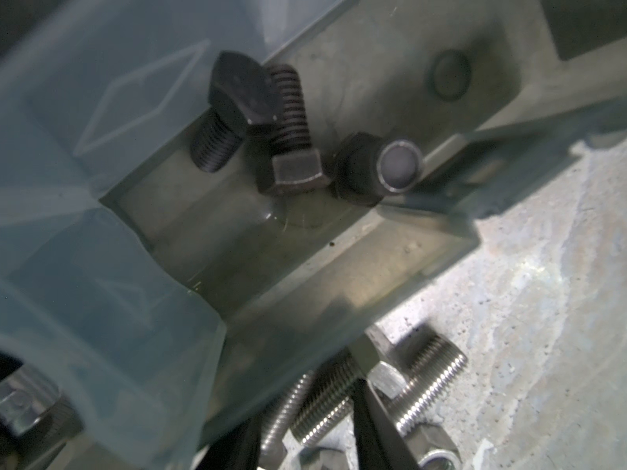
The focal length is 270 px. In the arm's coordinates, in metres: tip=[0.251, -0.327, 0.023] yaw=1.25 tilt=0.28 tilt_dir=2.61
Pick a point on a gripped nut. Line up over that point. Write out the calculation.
Gripped nut: pixel (432, 447)
Where the gripper would land: (300, 386)
Offset right in the image ≈ 0.057 m
Offset up in the image ≈ -0.036 m
Image right, in the arm's axes = (cos(yaw), sin(yaw)) = (cos(1.25), sin(1.25)) = (0.315, 0.949)
Image up, in the arm's axes = (-sin(yaw), cos(yaw)) = (-0.949, 0.315)
Move = offset right · image right + offset up · image up = 0.057 · (0.315, 0.949) + (-0.036) · (-0.949, 0.315) = (0.052, 0.043) m
Target = tip + move = (0.251, -0.327) + (0.052, 0.043) = (0.303, -0.284) m
Length of the move = √(0.052² + 0.043²) = 0.067 m
Lined up to begin with (within 0.02 m)? 0.067 ≥ 0.02, so no
